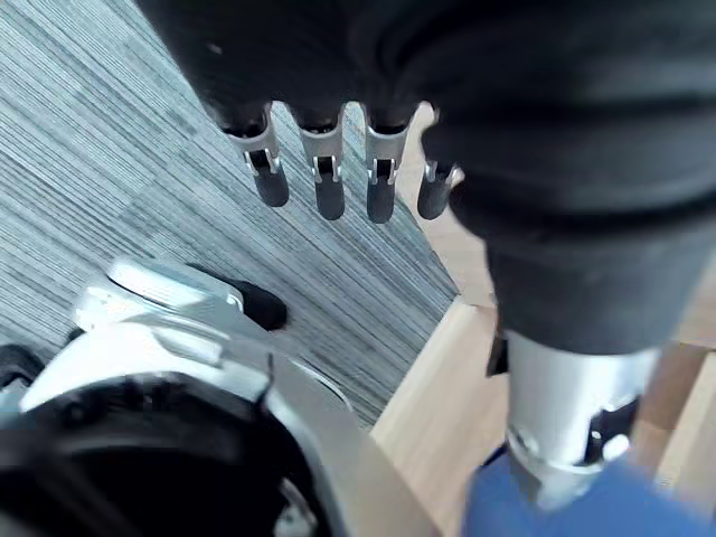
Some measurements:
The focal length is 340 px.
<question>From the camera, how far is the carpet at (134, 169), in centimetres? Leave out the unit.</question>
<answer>49.9</answer>
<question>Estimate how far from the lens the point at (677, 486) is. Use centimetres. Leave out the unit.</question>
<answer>34.4</answer>
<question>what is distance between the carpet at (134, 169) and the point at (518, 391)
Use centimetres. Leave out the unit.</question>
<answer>59.8</answer>
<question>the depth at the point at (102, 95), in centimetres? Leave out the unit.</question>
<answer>47.7</answer>
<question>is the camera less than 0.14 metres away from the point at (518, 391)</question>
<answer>Yes.</answer>
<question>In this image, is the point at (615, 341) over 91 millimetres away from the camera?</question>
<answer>No.</answer>
